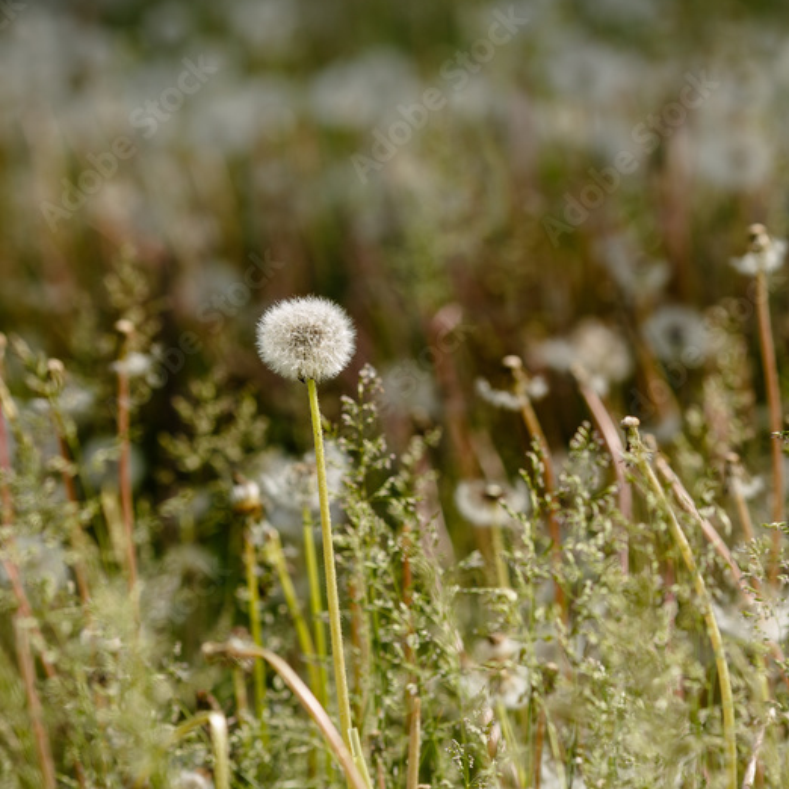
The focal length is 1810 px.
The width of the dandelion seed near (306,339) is four centimetres.
